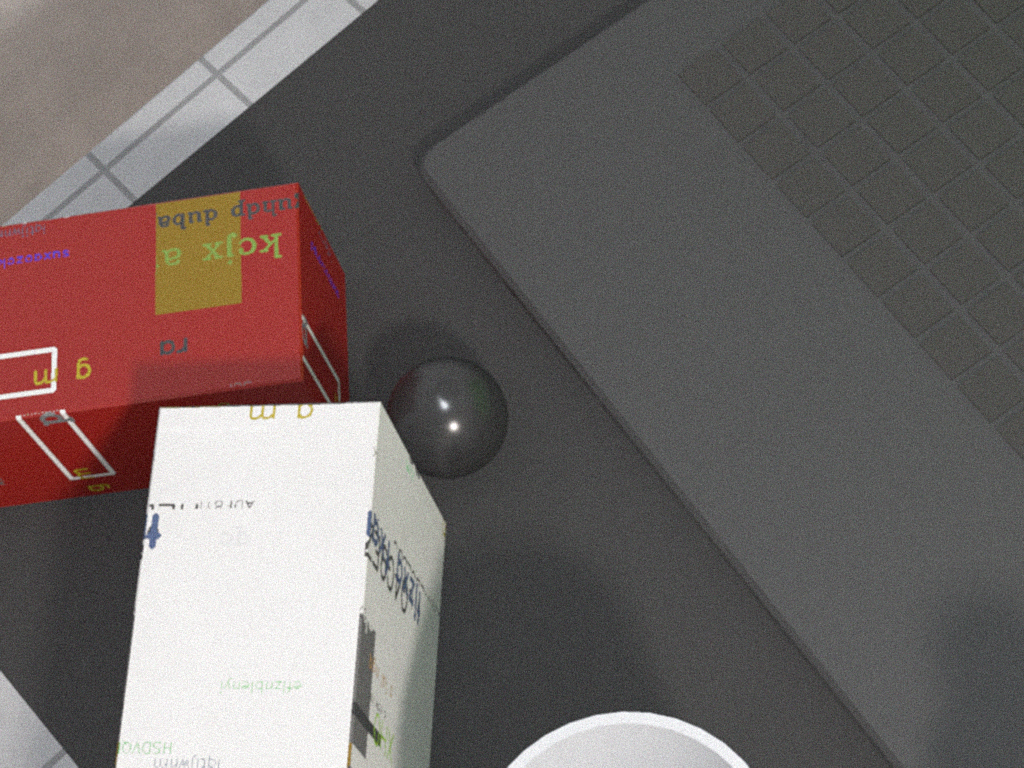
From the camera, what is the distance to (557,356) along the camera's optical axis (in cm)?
78.4

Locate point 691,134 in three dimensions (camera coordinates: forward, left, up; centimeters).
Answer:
(79.8, -6.1, 8.5)

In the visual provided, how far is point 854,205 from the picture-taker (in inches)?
30.49

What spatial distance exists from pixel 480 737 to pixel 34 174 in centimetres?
57.8

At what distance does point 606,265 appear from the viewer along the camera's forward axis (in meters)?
0.782

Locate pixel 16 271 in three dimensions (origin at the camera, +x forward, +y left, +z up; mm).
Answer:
(758, 160, 36)

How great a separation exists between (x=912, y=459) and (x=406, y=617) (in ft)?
0.547

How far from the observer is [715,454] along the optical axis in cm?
74.6

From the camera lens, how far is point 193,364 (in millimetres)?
732

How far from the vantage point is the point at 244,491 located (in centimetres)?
67.3

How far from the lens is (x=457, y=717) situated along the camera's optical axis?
0.737 m

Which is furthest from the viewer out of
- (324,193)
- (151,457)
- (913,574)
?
(324,193)

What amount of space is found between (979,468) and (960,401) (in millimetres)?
24

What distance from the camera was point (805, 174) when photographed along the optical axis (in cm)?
78.2

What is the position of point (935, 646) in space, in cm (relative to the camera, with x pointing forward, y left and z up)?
(70.7, -12.8, -7.9)

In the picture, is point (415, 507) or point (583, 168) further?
point (583, 168)

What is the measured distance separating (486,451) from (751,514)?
3.41 inches

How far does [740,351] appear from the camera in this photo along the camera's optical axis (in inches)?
29.93

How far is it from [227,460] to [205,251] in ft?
0.316

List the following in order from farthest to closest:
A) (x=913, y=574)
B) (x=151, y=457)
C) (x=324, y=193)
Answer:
(x=324, y=193) → (x=151, y=457) → (x=913, y=574)

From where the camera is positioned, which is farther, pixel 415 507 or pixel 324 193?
pixel 324 193

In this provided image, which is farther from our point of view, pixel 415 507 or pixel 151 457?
pixel 151 457

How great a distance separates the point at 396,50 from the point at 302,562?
25.4 cm
